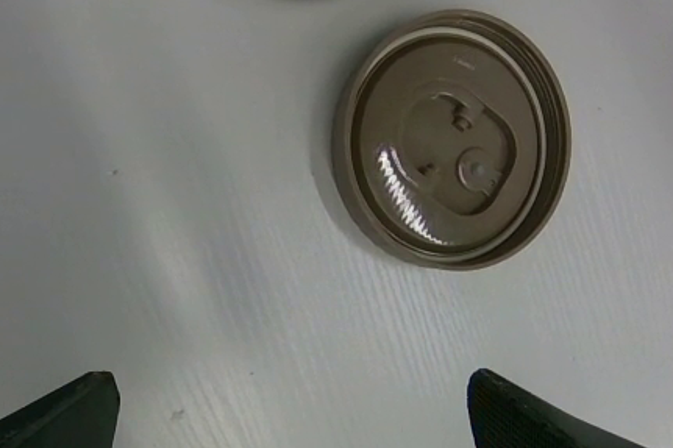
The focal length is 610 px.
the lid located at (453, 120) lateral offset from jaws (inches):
right 3.1
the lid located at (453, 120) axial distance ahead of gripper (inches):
6.7
